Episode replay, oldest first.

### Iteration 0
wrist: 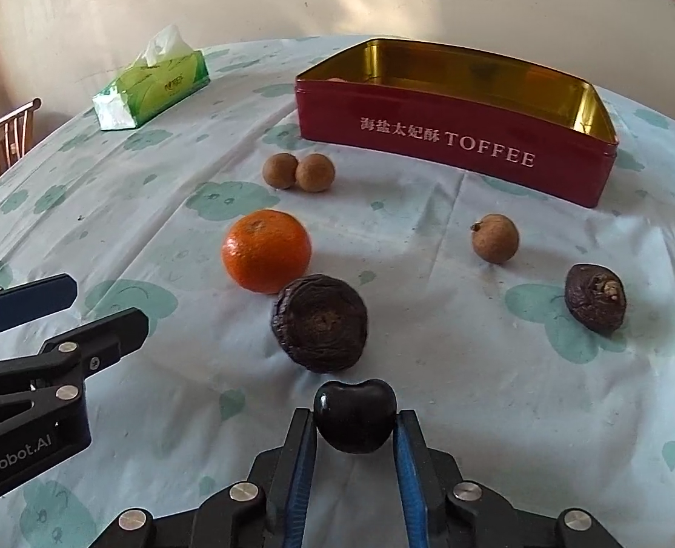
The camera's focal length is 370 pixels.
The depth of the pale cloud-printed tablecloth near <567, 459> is 10.9 centimeters.
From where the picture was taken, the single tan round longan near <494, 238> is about 16.7 centimeters away.
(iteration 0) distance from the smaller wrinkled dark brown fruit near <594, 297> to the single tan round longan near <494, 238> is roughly 5.6 centimeters

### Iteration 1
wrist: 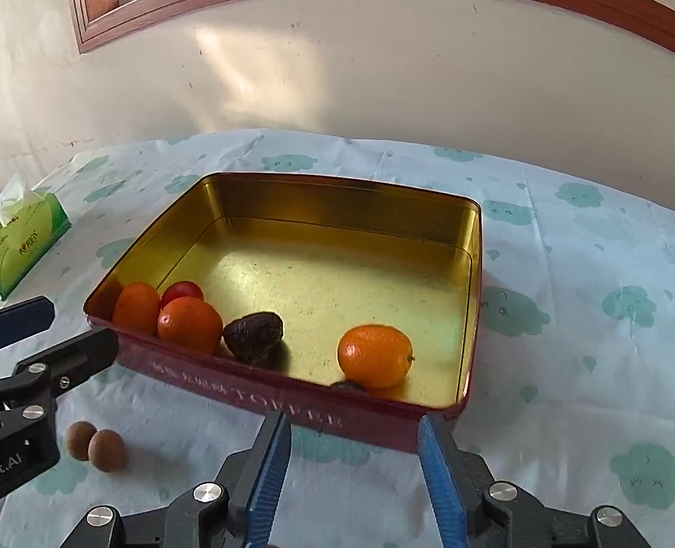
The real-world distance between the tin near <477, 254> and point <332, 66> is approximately 44.8 centimeters.
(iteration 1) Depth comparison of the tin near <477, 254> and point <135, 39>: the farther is point <135, 39>.

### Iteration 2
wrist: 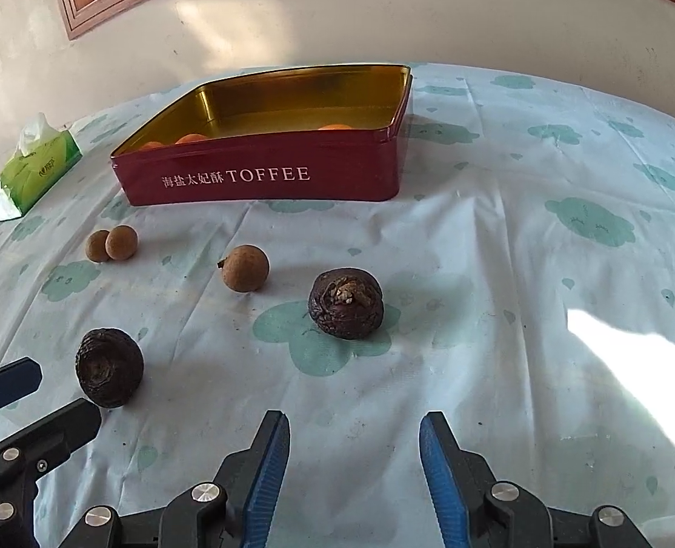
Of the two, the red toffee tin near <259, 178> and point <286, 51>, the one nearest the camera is the red toffee tin near <259, 178>.
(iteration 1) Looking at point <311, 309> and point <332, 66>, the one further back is point <332, 66>.
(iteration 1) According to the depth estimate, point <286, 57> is 53.9 centimeters from the camera.
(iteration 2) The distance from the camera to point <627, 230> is 20.4 centimeters.
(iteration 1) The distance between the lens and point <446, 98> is 49.7 centimeters.
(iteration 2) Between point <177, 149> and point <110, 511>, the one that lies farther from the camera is point <177, 149>.
